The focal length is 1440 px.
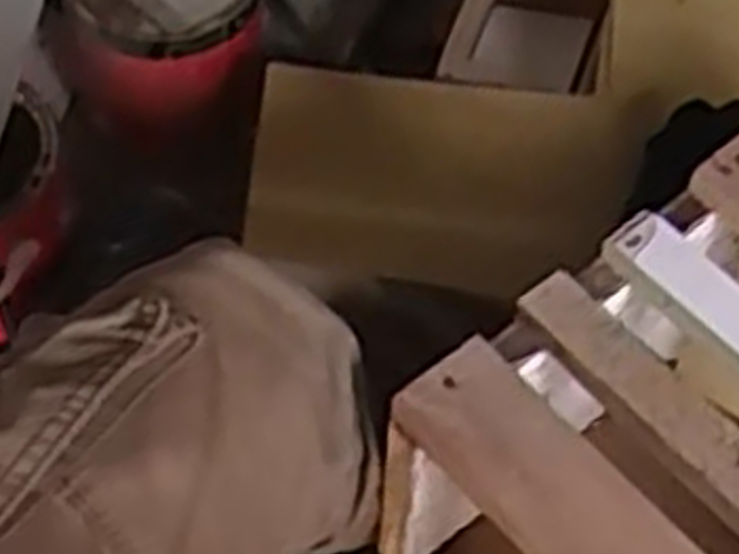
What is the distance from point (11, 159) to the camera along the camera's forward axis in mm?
986

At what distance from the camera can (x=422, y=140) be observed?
1.03 m

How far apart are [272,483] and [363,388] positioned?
0.416ft

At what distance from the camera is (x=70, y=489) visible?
509 mm

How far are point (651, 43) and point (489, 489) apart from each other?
57.9cm

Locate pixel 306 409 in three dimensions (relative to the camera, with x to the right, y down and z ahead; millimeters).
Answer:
(-27, 56, 610)

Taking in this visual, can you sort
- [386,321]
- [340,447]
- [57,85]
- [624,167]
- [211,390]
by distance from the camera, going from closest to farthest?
1. [211,390]
2. [340,447]
3. [386,321]
4. [624,167]
5. [57,85]

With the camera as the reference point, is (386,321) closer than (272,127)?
Yes

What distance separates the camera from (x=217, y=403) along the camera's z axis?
21.92 inches

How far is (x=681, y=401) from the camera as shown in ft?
2.02

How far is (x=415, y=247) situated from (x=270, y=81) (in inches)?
6.31

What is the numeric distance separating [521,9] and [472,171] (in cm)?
22.4

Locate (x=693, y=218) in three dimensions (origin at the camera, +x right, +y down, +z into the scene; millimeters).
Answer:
(159, -29, 700)

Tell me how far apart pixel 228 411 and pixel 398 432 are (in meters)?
0.10

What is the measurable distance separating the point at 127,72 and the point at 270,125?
120mm

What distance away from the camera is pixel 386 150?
1.04 m

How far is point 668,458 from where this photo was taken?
60.5 cm

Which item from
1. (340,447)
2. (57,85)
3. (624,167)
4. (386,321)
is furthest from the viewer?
(57,85)

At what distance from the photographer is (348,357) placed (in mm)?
641

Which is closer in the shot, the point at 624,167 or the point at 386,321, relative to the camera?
the point at 386,321

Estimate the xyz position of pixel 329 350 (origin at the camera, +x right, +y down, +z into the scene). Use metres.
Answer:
(-0.018, 0.032, 0.633)

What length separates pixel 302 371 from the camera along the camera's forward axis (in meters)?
0.62

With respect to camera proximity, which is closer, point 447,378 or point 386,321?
point 447,378
